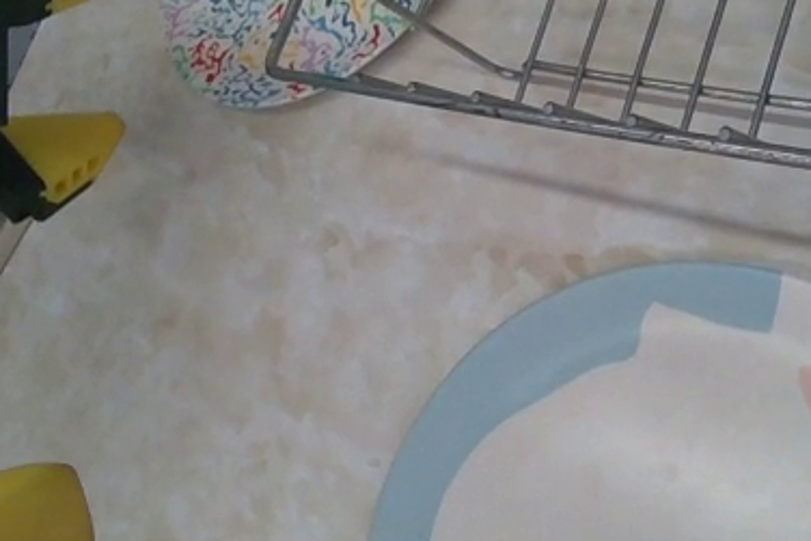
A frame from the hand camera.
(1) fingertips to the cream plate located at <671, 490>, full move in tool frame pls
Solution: Right by 5.9 cm, down by 14.8 cm, forward by 14.7 cm.
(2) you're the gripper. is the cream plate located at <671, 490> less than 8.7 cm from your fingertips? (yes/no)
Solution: No.
